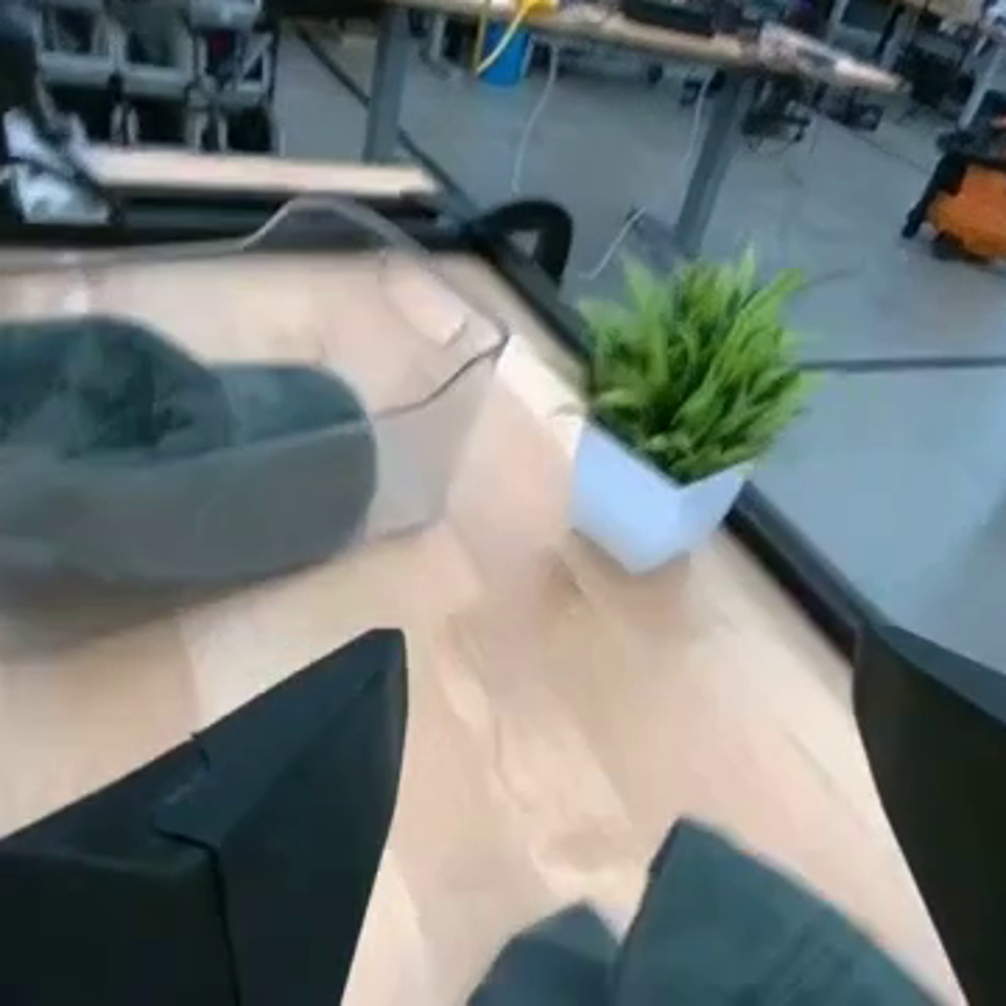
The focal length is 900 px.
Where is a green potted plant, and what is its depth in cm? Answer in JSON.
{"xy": [697, 381], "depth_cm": 41.0}
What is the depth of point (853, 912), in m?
0.35
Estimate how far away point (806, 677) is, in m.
0.45
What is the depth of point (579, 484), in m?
0.47
